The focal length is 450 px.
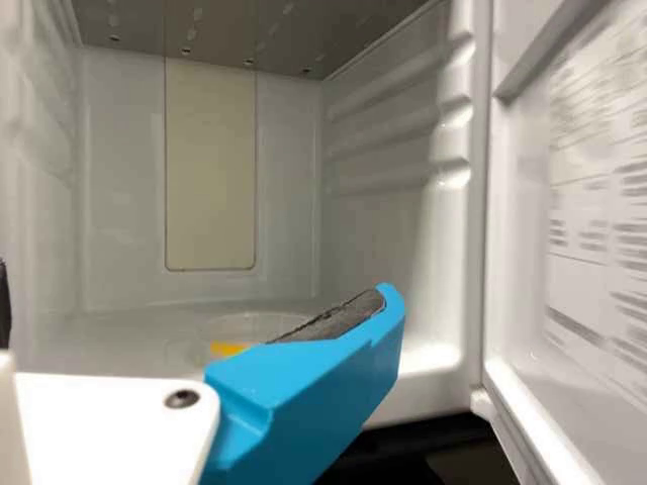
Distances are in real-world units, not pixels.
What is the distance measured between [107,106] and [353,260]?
0.949ft

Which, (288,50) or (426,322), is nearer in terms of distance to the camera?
(426,322)

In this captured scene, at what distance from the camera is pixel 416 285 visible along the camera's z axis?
367 millimetres

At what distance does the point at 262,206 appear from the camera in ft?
1.700

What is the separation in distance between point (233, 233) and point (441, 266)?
10.16 inches

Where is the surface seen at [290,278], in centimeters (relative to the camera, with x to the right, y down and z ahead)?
(-3.8, 4.3, 53.2)

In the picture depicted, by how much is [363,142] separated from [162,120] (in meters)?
0.210

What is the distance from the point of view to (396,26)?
39.7cm

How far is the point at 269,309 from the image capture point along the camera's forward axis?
49.5 cm

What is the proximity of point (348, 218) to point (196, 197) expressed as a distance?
16.6 centimetres

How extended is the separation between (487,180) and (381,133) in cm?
13.4

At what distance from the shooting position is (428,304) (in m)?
0.350

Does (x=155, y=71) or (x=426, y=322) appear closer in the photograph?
(x=426, y=322)

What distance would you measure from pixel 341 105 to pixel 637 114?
0.347 metres

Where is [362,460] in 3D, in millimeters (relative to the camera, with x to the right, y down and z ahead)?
(25, 138, 289)

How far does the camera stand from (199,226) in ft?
1.630

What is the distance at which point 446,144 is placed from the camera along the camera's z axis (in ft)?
1.081

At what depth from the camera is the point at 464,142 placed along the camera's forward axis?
1.025 ft

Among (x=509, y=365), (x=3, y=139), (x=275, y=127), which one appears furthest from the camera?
(x=275, y=127)

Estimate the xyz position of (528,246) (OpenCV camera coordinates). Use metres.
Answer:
(0.119, 0.002, 0.266)

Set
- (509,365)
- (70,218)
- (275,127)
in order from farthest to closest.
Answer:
1. (275,127)
2. (70,218)
3. (509,365)

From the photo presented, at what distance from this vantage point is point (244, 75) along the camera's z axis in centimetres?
50.4
